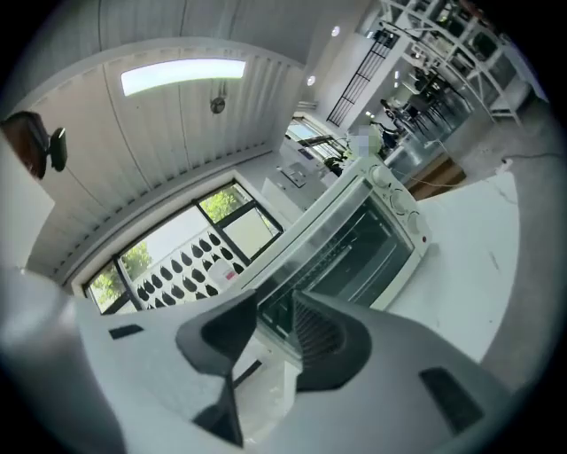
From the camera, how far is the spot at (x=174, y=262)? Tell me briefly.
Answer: About 174 cm from the camera.
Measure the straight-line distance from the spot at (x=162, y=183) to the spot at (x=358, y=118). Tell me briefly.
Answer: Best guess: 749 cm.
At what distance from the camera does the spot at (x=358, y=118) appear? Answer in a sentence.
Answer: It's about 453 cm away.
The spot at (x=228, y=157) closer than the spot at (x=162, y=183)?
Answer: no
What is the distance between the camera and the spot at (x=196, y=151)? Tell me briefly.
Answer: Around 183 cm.
